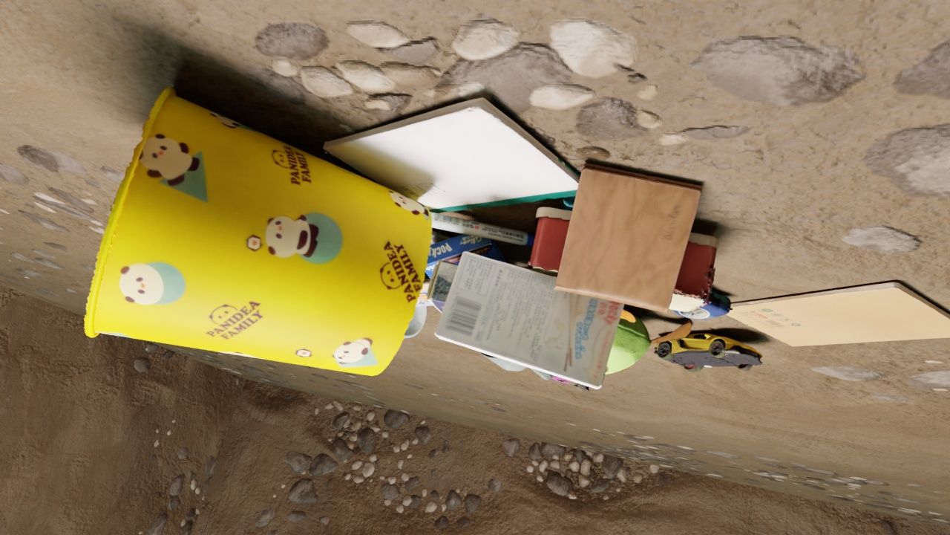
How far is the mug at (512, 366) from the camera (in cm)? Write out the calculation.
Edge pixels: (483, 356), (551, 378)
Real span ~ 11.0 cm
Span in pixels = sqrt((551 - 483)**2 + (378 - 356)**2) = 71 px
Focal length ~ 680 px
Depth = focal length * real span / span in pixels = 680 * 11.0 / 71 = 105.4 cm
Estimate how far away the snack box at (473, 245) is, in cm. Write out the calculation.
Edge pixels: (425, 270), (502, 253)
Real span ~ 9.4 cm
Span in pixels = sqrt((502 - 425)**2 + (270 - 253)**2) = 79 px
Depth = focal length * real span / span in pixels = 680 * 9.4 / 79 = 80.9 cm
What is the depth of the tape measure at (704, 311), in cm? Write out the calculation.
Edge pixels: (684, 317), (726, 294)
Real span ~ 5.5 cm
Span in pixels = sqrt((726 - 684)**2 + (317 - 294)**2) = 48 px
Depth = focal length * real span / span in pixels = 680 * 5.5 / 48 = 77.9 cm
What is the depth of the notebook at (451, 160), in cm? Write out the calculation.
Edge pixels: (324, 146), (578, 180)
Real span ~ 23.4 cm
Span in pixels = sqrt((578 - 324)**2 + (180 - 146)**2) = 256 px
Depth = focal length * real span / span in pixels = 680 * 23.4 / 256 = 62.2 cm
